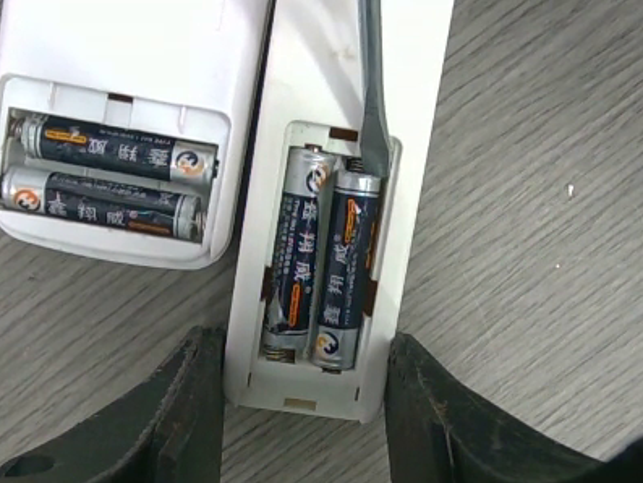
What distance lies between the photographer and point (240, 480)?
0.15 meters

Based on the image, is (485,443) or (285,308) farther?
(285,308)

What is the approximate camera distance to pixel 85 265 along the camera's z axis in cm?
15.0

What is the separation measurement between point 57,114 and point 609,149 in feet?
0.41

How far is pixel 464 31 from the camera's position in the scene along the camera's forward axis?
0.496 feet

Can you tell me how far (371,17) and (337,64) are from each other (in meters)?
0.01

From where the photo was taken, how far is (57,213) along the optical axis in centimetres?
13.5

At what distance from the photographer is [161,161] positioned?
134 mm

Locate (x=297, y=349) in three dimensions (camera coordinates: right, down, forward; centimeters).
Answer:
(-0.5, 2.4, 13.9)

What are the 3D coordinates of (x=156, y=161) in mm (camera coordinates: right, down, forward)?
(-35, -17, 134)

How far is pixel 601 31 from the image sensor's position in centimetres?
15.2

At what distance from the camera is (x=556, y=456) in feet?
0.25

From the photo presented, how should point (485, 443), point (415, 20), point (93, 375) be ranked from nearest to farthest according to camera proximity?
point (485, 443)
point (415, 20)
point (93, 375)

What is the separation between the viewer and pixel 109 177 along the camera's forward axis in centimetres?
13.6

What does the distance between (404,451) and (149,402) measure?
0.04 meters

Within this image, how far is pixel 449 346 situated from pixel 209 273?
0.198 feet

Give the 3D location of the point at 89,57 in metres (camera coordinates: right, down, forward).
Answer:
(-0.048, -0.038, 0.132)

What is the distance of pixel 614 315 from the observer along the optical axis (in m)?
0.15

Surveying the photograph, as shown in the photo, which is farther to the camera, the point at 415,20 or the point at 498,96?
the point at 498,96

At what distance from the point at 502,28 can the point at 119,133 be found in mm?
91

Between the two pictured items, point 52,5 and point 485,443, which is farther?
point 52,5

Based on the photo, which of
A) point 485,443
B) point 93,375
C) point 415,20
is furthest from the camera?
point 93,375

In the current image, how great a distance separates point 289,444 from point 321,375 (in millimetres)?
27
